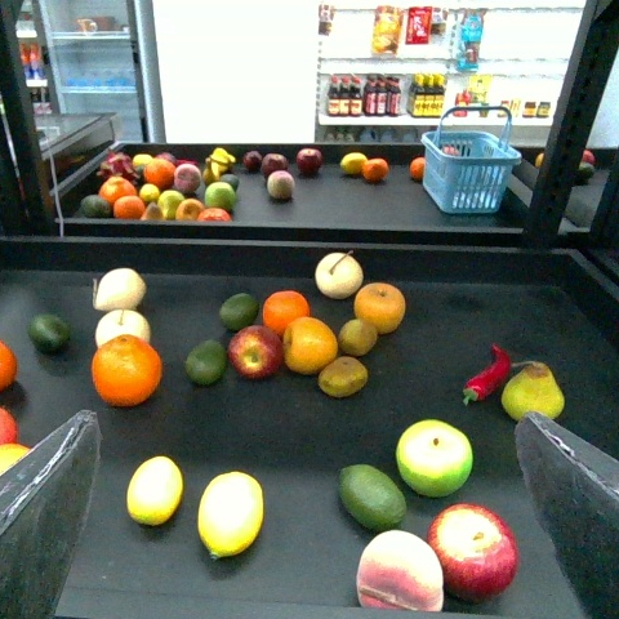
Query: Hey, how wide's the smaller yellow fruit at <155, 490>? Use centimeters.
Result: The smaller yellow fruit at <155, 490> measures 5.9cm across.
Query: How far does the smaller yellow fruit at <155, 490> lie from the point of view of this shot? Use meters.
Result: The smaller yellow fruit at <155, 490> is at a depth of 0.550m.
